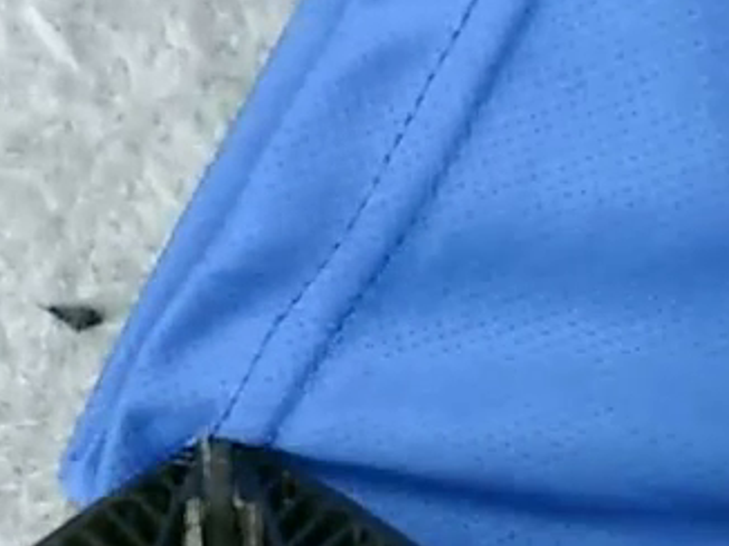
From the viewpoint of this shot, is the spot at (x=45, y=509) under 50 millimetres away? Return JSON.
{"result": false}
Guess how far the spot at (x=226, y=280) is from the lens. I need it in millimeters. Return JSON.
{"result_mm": 116}
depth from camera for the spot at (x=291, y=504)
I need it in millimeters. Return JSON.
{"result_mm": 109}
